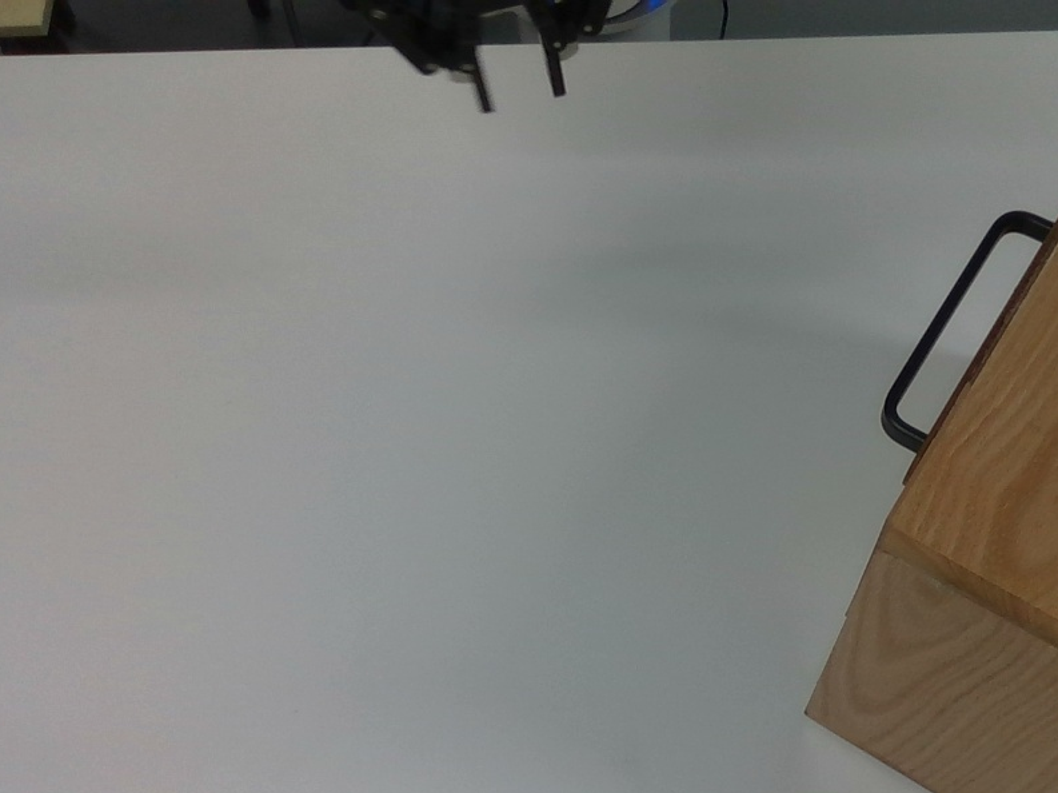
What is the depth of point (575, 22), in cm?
63.9
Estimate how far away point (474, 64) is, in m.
0.640
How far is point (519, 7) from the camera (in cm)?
61.2
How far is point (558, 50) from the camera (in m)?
0.647
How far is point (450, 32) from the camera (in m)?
0.639
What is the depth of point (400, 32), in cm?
60.5
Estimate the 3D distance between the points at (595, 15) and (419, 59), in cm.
9.6
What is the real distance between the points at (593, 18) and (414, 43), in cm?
9.5
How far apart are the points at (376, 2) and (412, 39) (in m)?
0.028
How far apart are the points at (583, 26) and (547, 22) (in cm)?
2.4
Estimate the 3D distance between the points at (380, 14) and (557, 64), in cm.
10.5
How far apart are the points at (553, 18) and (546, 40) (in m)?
0.021
